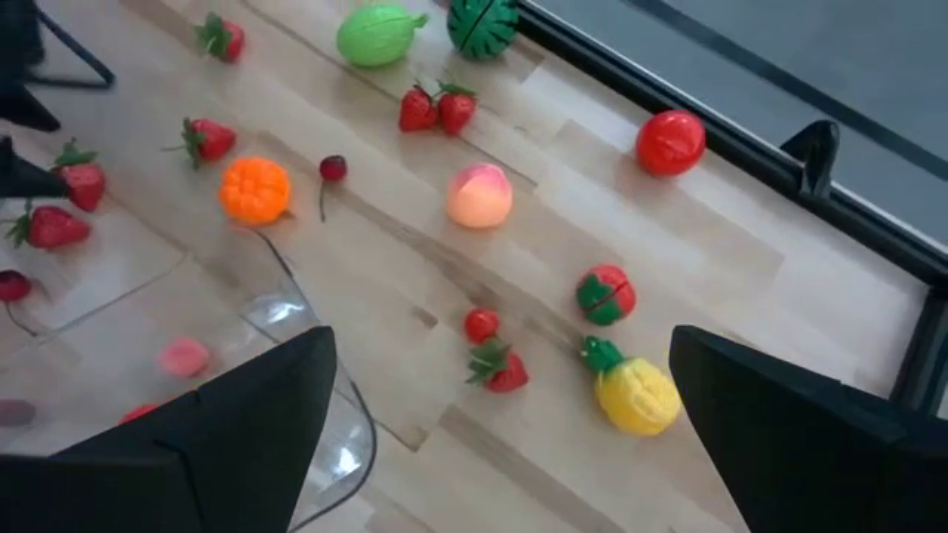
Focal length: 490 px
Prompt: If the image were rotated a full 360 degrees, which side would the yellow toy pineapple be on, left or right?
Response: right

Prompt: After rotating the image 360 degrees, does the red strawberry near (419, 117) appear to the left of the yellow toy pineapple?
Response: yes

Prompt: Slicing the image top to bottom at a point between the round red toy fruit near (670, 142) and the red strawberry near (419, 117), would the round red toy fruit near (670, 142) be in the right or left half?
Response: right

